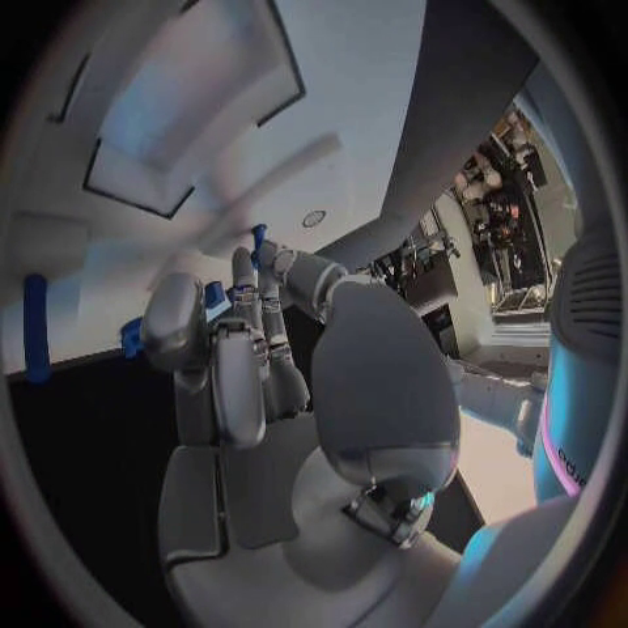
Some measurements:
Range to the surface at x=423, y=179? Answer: approx. 6.7 inches
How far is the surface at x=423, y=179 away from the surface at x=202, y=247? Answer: approx. 9.9 inches
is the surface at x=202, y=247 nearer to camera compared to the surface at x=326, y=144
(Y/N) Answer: N
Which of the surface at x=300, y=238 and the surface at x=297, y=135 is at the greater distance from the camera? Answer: the surface at x=300, y=238
